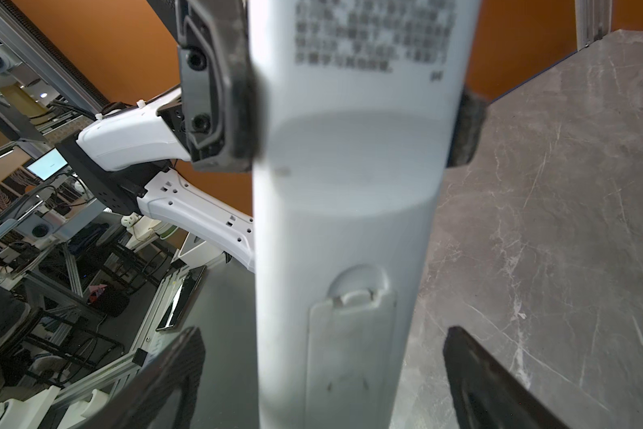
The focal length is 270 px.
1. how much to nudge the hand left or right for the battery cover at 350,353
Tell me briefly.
About 0.7 cm right.
